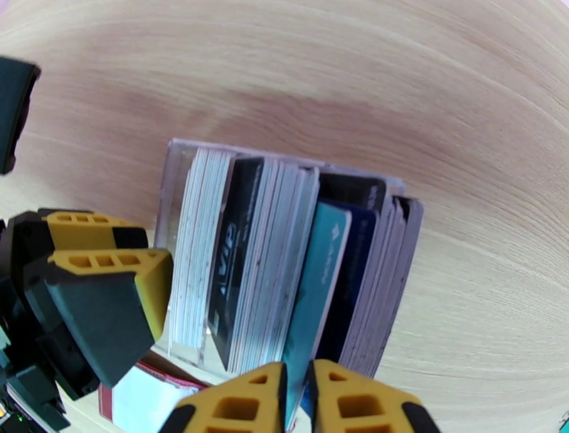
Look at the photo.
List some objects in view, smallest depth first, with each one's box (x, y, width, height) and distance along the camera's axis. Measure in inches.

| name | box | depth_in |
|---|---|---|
| dark blue card | [316, 200, 62, 162] | 3.6 |
| black VIP card | [319, 173, 68, 41] | 3.7 |
| black VIP card | [208, 158, 57, 210] | 4.3 |
| clear plastic box | [154, 139, 251, 244] | 6.6 |

